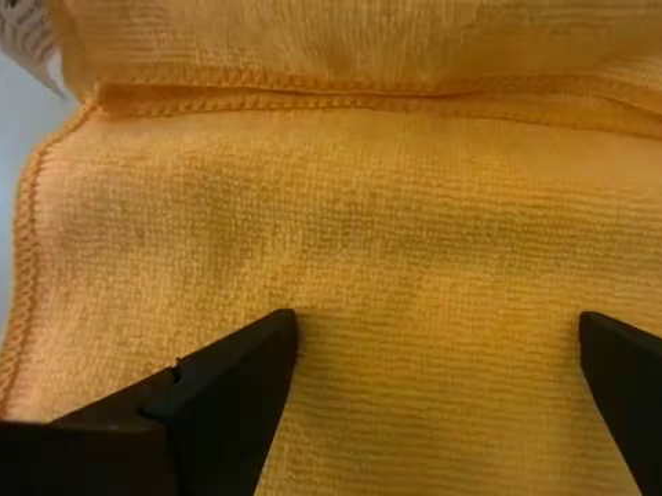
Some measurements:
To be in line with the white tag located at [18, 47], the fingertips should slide 9.6 cm to the left.
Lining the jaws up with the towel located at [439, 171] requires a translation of 0.1 cm to the left and 3.8 cm up.
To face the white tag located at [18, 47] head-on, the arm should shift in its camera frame up.
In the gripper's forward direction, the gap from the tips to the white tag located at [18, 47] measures 1.4 cm.
